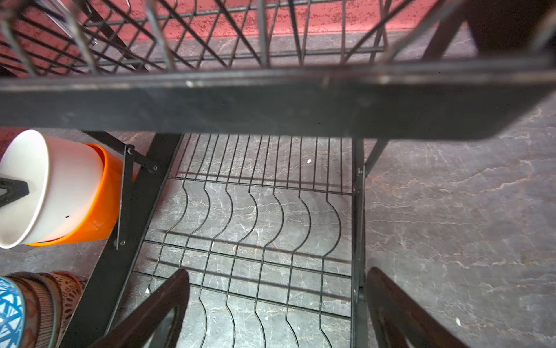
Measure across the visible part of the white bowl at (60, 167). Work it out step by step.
Physical span ~ 10.1 cm
Opposite edges: (51, 137), (51, 239)
Apparent span = 239 - 137 = 102 px
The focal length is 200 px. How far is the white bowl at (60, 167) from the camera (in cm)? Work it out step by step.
Depth = focal length * physical span / apparent span = 200 * 10.1 / 102 = 19.8 cm
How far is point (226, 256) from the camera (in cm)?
24.1
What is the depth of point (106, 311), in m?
0.232
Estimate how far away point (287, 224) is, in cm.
24.7
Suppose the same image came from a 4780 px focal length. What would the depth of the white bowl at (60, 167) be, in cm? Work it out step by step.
Depth = focal length * physical span / apparent span = 4780 * 10.1 / 102 = 473.3 cm
